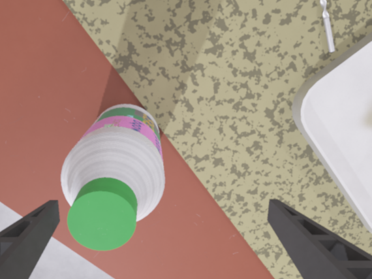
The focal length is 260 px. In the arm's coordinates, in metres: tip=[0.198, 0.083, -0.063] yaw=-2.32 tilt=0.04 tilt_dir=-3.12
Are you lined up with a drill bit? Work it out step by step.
Drill bit: at (325, 14)
Where the gripper would land: (162, 190)
Offset right in the picture ≈ 0.136 m
Offset up in the picture ≈ 0.110 m
Picture right, in the arm's axes = (cos(yaw), sin(yaw)) = (cos(-2.32), sin(-2.32)) = (-0.681, -0.732)
Picture up, in the arm's axes = (-sin(yaw), cos(yaw)) = (0.732, -0.681)
Move = offset right · picture right + offset up · picture up = 0.136 · (-0.681, -0.732) + 0.110 · (0.732, -0.681) = (-0.012, -0.174) m
New position = tip + move = (0.198, 0.083) + (-0.012, -0.174) = (0.186, -0.091) m
Distance to move = √((-0.012)² + (-0.174)²) = 0.174 m
Lined up (within 0.02 m)? 0.174 ≥ 0.02, so no
